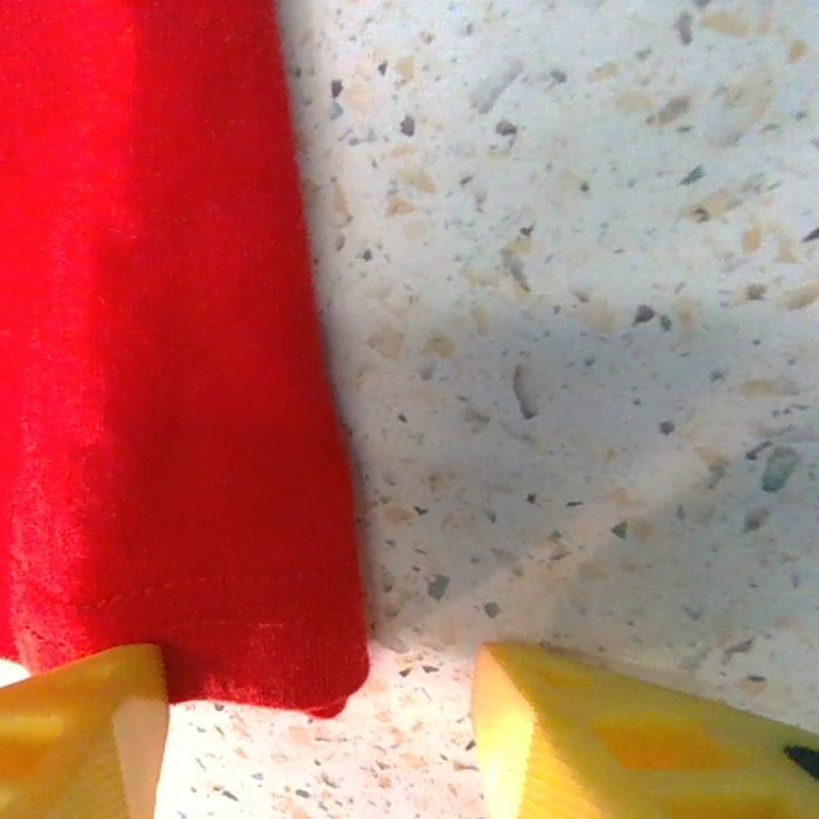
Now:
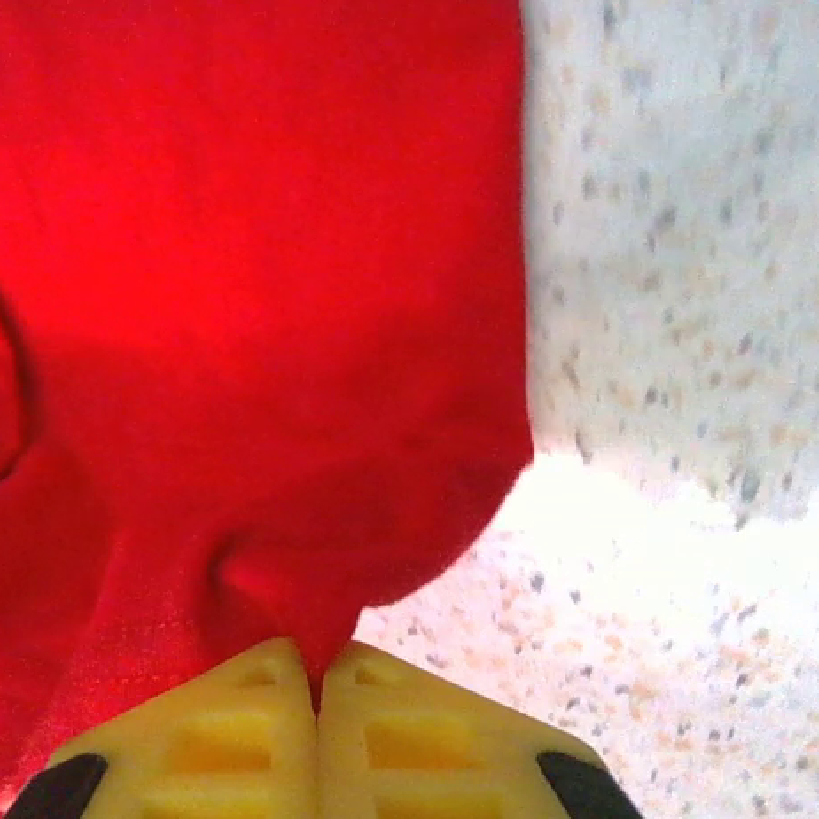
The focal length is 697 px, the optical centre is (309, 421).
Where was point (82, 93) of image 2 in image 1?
out of view
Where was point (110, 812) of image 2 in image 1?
on the gripper
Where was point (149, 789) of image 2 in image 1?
on the gripper
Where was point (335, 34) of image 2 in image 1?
out of view
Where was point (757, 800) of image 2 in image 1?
out of view
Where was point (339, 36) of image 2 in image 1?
out of view
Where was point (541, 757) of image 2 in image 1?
on the gripper
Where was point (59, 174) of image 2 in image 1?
out of view
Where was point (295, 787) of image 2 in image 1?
on the gripper
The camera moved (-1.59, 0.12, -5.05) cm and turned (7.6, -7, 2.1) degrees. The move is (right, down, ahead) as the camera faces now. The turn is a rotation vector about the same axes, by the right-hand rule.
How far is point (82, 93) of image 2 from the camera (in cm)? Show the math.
Same point in image 1: out of view, so can't triangulate
Estimated depth ≈ 14.4 cm
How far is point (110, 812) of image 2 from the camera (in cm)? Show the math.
Same point in image 1: it moves with the camera, so can't triangulate
Estimated depth ≈ 5.5 cm
